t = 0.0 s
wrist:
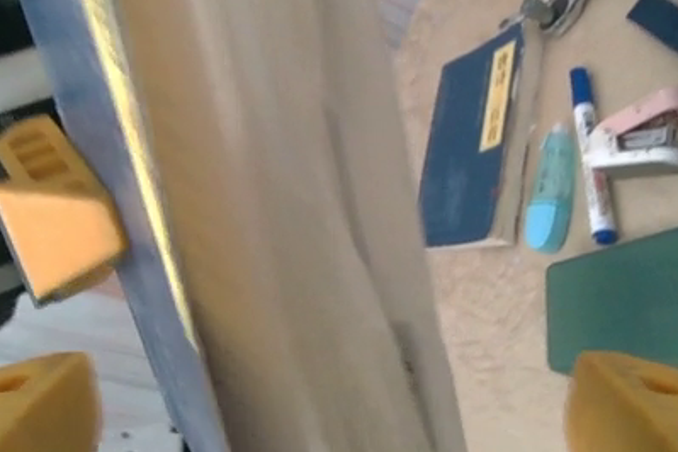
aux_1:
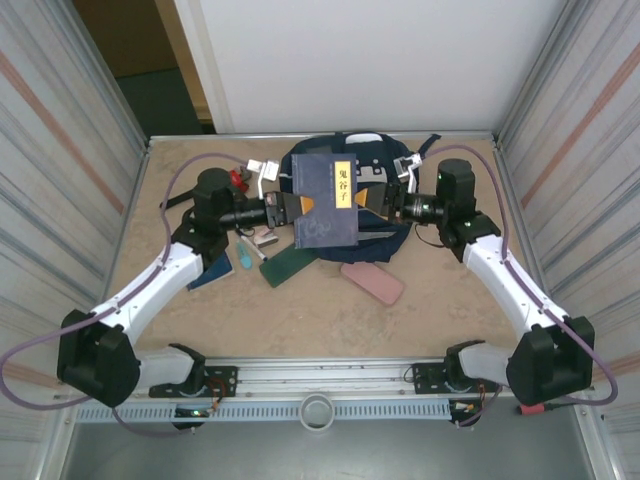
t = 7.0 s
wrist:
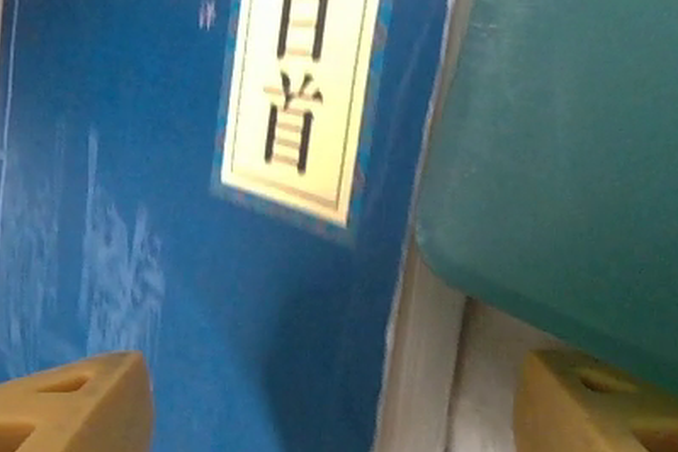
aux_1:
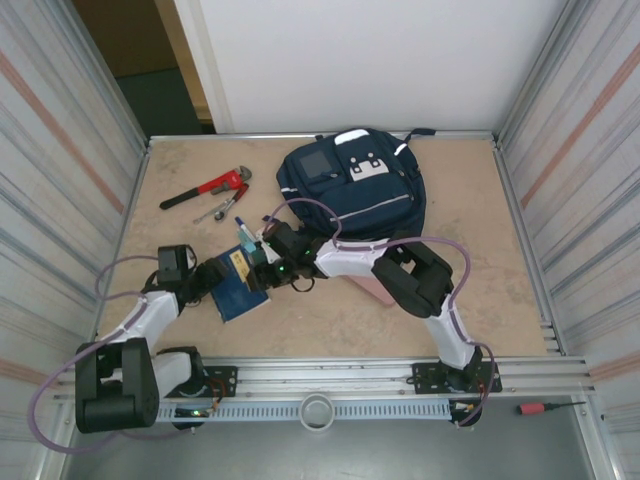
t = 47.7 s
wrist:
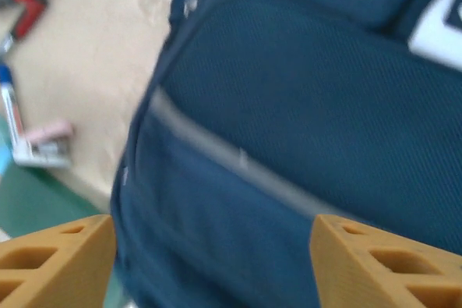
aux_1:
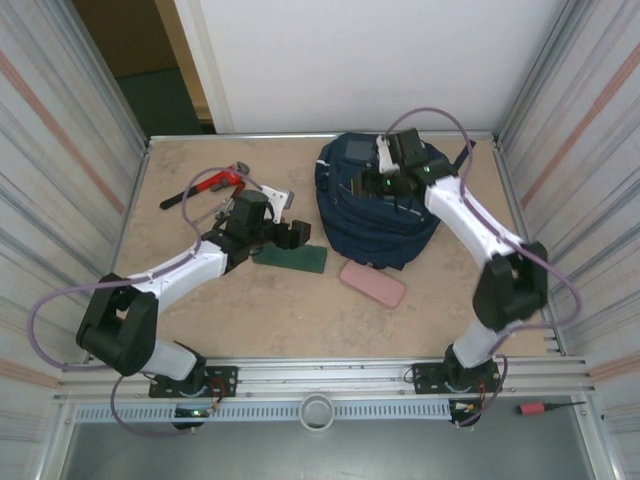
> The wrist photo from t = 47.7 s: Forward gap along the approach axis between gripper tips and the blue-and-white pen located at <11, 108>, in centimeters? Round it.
About 27 cm
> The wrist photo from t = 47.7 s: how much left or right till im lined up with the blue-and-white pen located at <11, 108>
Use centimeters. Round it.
Left: 25 cm
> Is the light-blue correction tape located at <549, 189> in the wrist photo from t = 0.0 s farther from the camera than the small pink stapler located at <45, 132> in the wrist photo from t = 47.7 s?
Yes
